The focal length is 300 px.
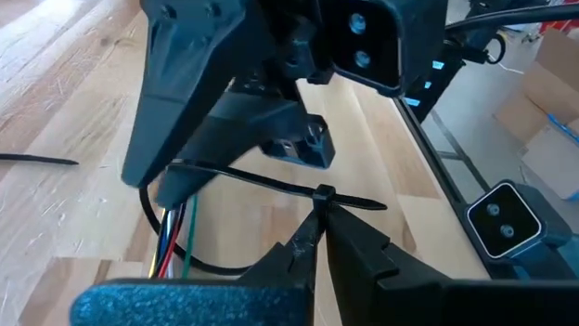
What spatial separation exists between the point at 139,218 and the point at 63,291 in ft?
0.161

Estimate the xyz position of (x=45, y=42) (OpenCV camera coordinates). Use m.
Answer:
(-0.223, -0.110, 0.275)

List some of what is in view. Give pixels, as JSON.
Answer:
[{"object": "black ziptie", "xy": [272, 184]}]

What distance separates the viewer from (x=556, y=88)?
193.6cm

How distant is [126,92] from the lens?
25.5 centimetres

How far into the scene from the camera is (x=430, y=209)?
0.250 meters

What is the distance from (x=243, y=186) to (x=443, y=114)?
2.223 meters

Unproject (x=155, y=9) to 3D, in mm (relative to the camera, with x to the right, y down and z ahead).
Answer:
(-56, -64, 125)

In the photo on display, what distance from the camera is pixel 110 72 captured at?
0.880ft

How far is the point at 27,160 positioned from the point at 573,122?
8.127ft

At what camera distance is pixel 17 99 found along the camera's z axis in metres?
0.218

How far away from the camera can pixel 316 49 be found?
14.5 centimetres

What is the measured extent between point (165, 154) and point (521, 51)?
3.307 m

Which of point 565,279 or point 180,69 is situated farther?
point 565,279

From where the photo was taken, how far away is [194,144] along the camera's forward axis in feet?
0.467

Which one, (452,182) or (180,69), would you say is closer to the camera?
(180,69)

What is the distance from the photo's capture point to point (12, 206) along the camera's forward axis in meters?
0.164

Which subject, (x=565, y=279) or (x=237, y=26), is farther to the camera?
(x=565, y=279)
